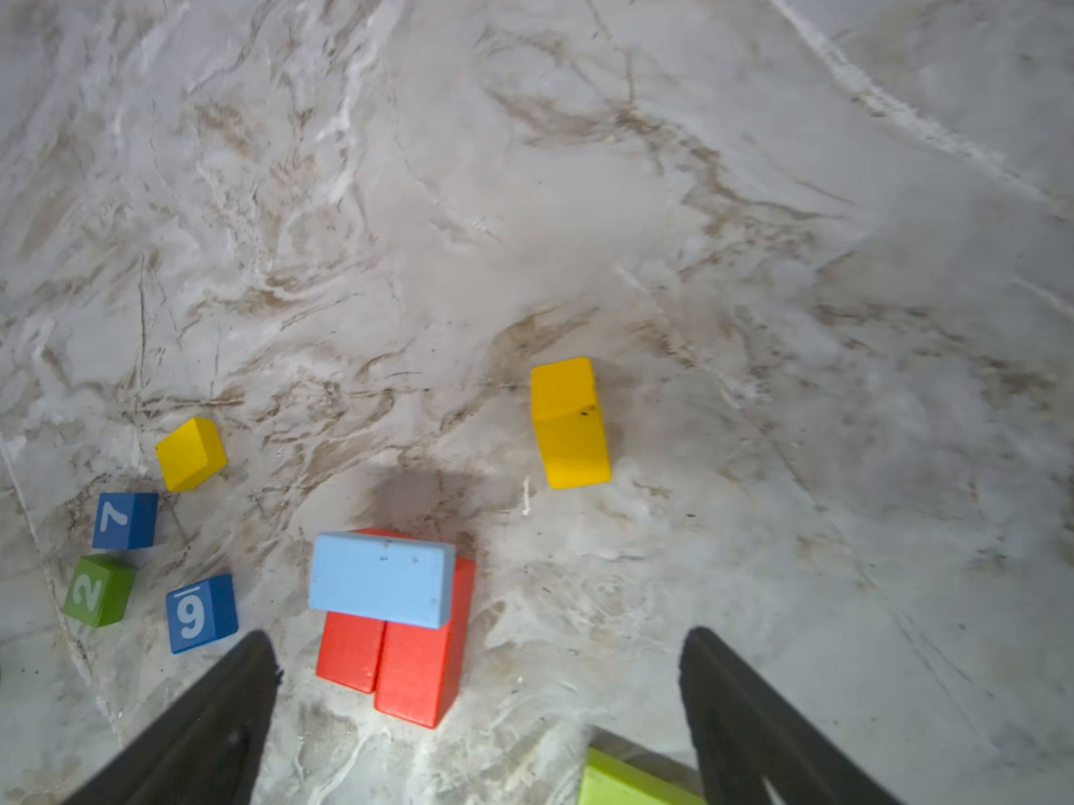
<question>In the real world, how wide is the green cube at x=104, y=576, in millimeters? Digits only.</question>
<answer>33</answer>
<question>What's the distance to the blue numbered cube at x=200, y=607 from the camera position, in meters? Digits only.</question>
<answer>0.244</answer>
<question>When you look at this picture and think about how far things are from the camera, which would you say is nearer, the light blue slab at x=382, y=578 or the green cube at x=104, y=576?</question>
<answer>light blue slab</answer>
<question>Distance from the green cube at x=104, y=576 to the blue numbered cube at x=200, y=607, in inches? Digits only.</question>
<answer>2.8</answer>
